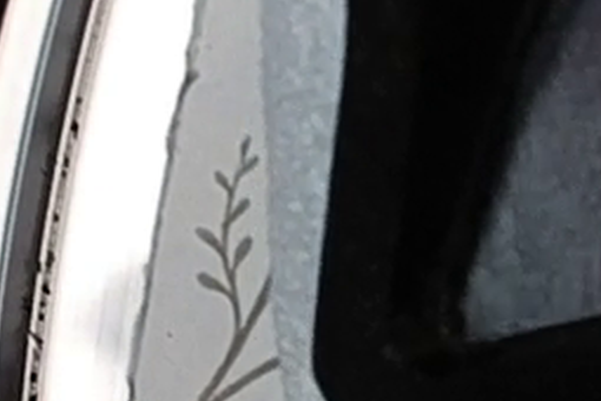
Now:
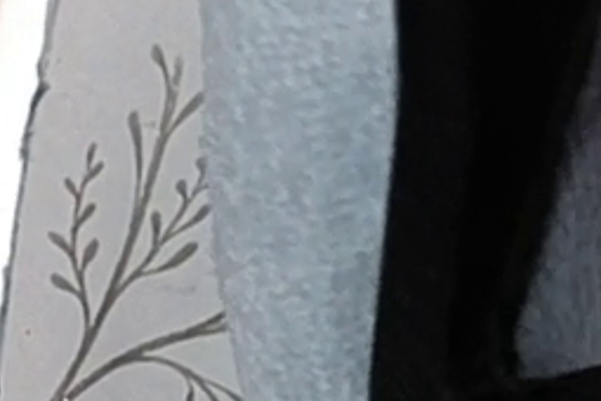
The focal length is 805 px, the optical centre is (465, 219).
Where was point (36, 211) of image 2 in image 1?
[182, 205]
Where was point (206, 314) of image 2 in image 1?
hidden
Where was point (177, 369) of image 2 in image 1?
hidden
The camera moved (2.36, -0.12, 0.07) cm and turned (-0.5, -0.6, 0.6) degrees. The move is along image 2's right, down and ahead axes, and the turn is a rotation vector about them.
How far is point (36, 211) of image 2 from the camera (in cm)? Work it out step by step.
Match in image 1: (182, 205)
Lens distortion: too large to triangulate
Depth ≈ 10.2 cm
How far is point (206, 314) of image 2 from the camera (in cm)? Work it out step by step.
Match in image 1: hidden, so can't triangulate
Depth ≈ 10.6 cm
